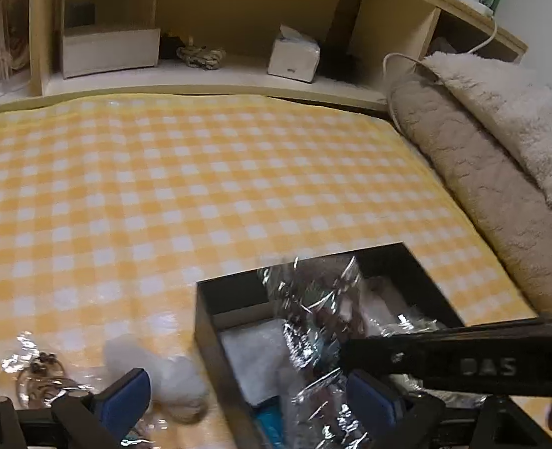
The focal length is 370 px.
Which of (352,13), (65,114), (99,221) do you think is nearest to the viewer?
(99,221)

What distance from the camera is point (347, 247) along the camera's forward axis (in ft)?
1.349

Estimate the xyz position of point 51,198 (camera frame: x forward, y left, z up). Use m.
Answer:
(0.356, 0.244, 0.038)

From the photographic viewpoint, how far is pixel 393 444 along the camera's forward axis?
0.066 metres

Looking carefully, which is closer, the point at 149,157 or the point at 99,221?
the point at 99,221

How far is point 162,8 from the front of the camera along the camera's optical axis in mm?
668

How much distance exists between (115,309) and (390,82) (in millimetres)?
709

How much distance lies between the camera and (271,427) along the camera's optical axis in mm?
237

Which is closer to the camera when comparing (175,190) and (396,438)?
(396,438)

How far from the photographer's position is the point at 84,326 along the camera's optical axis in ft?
0.872

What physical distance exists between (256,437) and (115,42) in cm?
63.4

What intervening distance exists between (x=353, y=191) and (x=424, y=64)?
0.367 m

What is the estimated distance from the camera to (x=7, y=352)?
0.225 metres

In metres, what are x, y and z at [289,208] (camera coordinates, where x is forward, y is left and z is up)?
(0.434, -0.015, 0.019)

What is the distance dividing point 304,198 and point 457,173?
0.292m

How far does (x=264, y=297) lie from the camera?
0.297m

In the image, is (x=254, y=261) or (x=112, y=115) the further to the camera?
(x=112, y=115)

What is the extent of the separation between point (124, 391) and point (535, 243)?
548 mm

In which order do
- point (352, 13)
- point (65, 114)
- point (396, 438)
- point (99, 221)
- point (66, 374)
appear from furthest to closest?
point (352, 13)
point (65, 114)
point (99, 221)
point (66, 374)
point (396, 438)

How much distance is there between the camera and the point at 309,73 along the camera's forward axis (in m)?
0.698

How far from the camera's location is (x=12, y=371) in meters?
0.217

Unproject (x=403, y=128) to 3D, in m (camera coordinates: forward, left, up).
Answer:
(0.691, -0.251, 0.195)

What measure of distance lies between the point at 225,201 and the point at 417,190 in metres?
0.315
